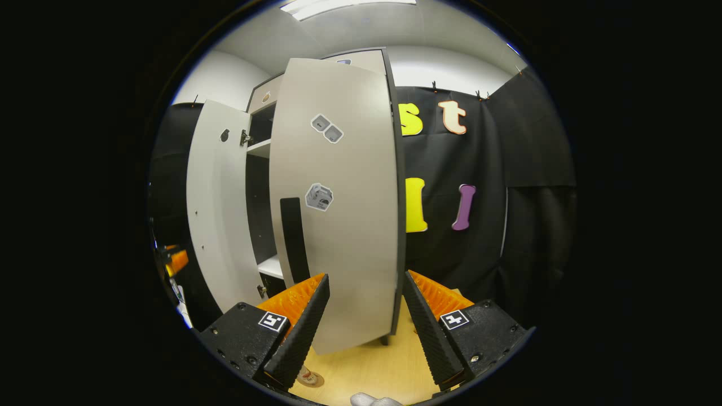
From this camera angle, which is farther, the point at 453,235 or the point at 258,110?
the point at 453,235

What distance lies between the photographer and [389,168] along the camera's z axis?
1.127ft

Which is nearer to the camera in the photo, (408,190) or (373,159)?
(373,159)

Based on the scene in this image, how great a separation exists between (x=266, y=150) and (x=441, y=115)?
92.6 centimetres

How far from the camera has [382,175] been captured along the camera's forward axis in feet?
1.12

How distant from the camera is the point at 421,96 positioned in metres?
0.71

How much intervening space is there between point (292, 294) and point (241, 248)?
1.680ft

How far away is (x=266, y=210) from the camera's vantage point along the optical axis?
613 mm

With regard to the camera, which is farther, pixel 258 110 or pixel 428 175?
pixel 428 175

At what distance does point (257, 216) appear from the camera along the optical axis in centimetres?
56.1

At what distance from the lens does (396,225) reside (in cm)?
36.8

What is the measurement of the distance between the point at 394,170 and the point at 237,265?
58.0 centimetres

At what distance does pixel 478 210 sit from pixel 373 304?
32.08 inches

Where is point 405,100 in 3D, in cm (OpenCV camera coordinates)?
(26.4, -78.2, 74.3)

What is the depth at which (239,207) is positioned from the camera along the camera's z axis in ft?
1.51

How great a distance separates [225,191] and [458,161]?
3.466 feet

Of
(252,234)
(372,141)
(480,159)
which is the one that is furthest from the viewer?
(480,159)

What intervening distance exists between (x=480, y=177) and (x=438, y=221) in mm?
400

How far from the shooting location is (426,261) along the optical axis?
92.4cm

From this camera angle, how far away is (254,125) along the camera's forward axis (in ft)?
1.42

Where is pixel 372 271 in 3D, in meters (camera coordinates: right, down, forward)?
(0.025, 0.142, 0.372)

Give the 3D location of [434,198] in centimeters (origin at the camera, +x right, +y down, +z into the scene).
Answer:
(38.4, -11.0, 84.3)

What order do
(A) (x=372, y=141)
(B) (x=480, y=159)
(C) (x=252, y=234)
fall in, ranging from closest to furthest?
1. (A) (x=372, y=141)
2. (C) (x=252, y=234)
3. (B) (x=480, y=159)
